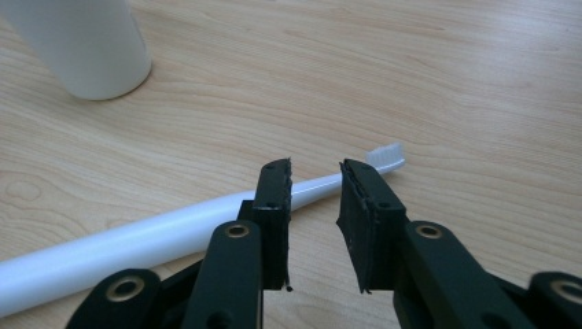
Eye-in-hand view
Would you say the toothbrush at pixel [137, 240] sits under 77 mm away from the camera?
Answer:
no
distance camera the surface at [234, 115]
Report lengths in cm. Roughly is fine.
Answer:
22 cm
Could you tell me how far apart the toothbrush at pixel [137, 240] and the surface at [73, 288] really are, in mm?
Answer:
36 mm
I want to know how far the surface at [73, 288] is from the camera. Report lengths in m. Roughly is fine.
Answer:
0.14 m
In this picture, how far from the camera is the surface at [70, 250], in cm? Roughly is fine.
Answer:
14 cm
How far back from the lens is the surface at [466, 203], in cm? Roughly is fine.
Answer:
18 cm
